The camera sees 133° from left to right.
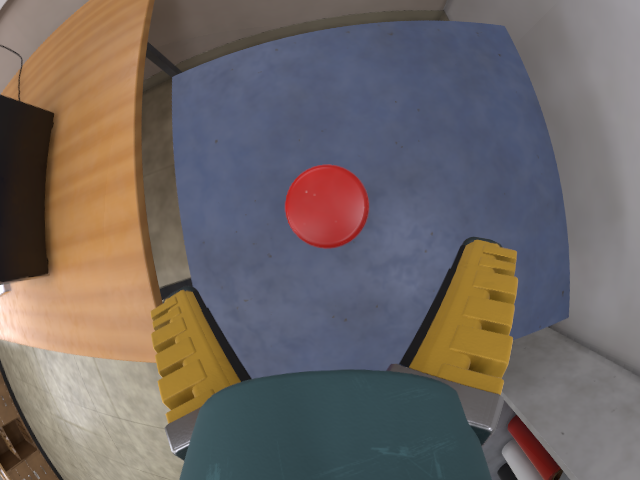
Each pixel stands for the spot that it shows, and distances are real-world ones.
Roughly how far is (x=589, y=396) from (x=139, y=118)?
115.4 centimetres

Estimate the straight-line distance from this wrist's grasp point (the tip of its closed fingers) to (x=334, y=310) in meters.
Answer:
0.302

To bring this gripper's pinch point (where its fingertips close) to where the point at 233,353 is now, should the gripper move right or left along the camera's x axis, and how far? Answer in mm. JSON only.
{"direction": "left", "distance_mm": 30}

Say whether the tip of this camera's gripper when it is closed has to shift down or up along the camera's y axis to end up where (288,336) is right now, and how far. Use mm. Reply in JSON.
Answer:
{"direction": "down", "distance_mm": 129}

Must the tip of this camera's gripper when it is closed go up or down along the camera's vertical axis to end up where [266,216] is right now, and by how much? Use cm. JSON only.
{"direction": "up", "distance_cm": 5.9}

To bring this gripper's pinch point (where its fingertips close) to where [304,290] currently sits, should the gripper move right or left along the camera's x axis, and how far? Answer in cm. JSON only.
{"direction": "left", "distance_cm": 2.7}

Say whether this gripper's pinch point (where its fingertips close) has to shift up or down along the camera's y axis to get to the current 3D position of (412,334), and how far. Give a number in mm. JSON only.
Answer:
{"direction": "down", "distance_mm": 125}

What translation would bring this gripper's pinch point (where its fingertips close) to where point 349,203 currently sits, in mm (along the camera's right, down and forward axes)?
(18, -50, 84)

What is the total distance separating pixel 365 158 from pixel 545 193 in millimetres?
330

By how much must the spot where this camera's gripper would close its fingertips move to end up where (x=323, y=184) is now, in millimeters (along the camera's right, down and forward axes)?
(-1, -64, 85)

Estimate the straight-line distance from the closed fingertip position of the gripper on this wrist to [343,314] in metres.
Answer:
0.304

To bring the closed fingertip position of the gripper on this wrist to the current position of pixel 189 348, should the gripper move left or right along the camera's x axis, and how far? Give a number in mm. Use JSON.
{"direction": "left", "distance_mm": 45}

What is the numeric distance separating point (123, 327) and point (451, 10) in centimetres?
165.7

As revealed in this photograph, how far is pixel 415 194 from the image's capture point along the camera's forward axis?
0.387 m

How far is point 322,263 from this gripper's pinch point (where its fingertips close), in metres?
0.289

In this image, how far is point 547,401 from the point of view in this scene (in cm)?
42.2

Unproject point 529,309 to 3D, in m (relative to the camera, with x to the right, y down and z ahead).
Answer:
(0.367, 0.122, 0.374)

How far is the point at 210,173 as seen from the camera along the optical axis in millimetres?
415

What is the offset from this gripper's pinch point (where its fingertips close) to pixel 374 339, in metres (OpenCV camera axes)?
(0.080, 0.131, 0.286)

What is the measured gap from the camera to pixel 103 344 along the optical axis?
41.4 cm
